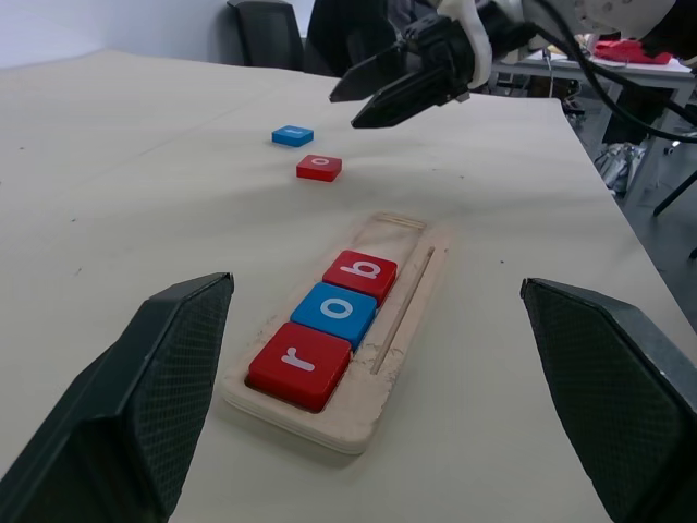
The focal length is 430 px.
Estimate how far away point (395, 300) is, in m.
0.191
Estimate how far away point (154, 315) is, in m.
0.070
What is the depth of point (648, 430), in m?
0.061
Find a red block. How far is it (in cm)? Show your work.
Pixel: (301, 364)
Edge pixels: (261, 349), (339, 379)
Apparent span = sqrt((339 - 261)**2 + (379 - 349)**2) = 84 px
Actual span ~ 2.9 cm
Depth = focal length * actual span / apparent span = 430 * 2.9 / 84 = 14.8 cm
